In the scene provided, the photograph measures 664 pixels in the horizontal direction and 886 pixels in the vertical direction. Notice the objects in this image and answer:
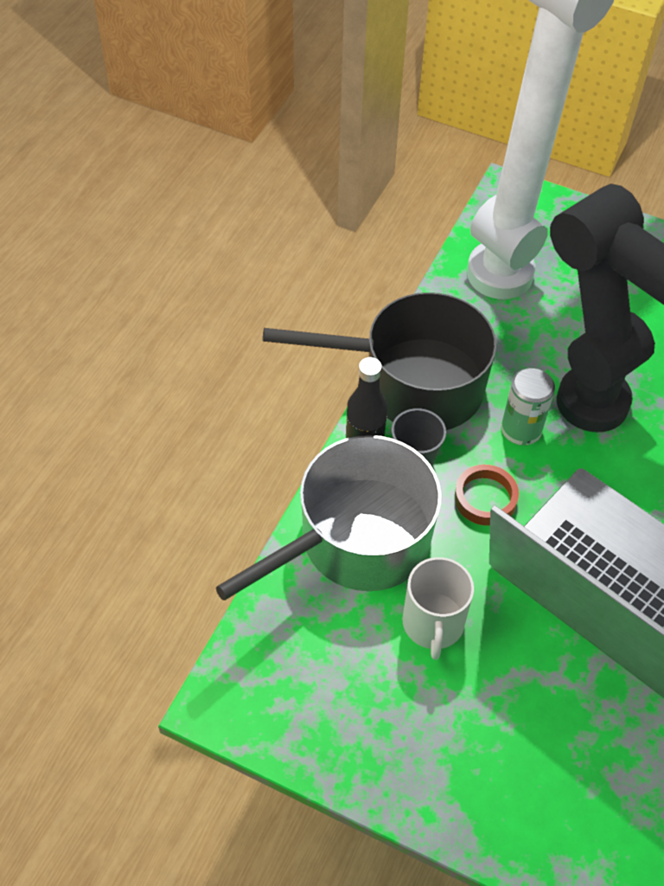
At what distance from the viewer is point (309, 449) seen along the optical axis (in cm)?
258.9

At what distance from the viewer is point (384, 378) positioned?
68.07 inches

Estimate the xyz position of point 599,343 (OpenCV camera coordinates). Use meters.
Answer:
(0.400, -0.149, 1.664)

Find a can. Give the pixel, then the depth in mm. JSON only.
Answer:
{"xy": [527, 406], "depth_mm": 1690}

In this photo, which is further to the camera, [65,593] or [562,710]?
[65,593]

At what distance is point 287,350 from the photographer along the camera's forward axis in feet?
9.041

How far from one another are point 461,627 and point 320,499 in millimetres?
305

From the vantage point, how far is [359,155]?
109.23 inches

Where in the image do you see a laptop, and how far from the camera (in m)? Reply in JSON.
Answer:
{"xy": [605, 554], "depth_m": 1.652}

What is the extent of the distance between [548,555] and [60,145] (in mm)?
2259

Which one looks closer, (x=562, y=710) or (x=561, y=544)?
(x=562, y=710)

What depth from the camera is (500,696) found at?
5.041 feet

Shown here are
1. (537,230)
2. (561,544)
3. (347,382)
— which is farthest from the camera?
(347,382)

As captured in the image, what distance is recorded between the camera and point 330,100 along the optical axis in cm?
330.3

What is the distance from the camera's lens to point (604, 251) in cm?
155.5

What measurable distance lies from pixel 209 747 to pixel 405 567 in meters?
0.367

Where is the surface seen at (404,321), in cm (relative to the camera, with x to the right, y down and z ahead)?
(12.0, -20.2, 184.7)

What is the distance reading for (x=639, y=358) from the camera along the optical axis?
5.545ft

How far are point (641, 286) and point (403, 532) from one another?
0.496 meters
